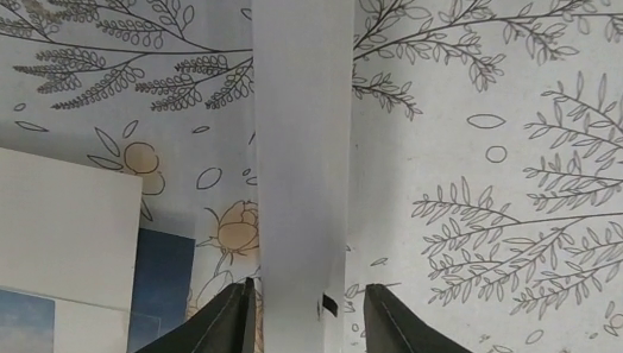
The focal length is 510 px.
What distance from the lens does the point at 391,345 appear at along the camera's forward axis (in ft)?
0.306

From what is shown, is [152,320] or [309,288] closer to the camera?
[309,288]

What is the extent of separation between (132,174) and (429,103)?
9.4cm

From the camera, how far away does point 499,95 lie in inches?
6.06

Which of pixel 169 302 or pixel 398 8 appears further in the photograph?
pixel 169 302

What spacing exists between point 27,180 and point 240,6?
8.3 centimetres

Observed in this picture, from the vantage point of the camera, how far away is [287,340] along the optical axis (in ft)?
0.520

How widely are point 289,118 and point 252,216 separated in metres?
0.039

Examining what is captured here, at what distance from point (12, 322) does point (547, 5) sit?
0.199 metres

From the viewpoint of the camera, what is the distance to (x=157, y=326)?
175 mm

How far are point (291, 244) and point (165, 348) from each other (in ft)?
0.213

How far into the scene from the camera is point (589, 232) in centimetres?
16.8

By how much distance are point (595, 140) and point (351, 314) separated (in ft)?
0.317

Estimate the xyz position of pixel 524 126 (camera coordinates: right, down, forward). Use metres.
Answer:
(0.065, -0.015, 0.157)

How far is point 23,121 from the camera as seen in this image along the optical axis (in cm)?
15.5

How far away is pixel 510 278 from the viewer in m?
0.173

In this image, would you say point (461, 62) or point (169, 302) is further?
point (169, 302)

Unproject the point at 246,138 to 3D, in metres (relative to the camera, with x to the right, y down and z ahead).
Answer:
(-0.020, -0.011, 0.157)

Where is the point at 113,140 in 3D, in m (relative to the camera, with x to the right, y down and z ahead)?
(-0.060, -0.011, 0.157)

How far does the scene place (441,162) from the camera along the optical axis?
16.0 centimetres

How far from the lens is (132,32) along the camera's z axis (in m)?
0.148
